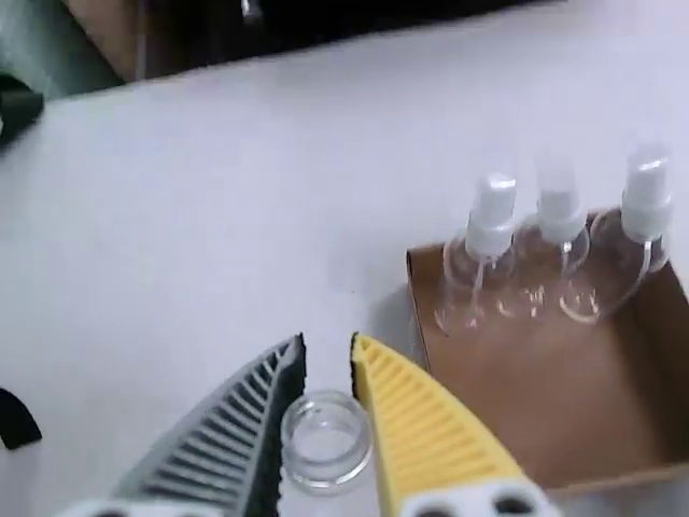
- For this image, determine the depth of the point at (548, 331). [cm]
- 33.2 centimeters
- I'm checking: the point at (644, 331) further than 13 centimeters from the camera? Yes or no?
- yes
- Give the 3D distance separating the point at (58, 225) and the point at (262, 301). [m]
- 0.185 meters
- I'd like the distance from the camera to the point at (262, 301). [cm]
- 35.9 centimeters
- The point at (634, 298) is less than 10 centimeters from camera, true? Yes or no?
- no
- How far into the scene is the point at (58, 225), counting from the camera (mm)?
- 397 millimeters
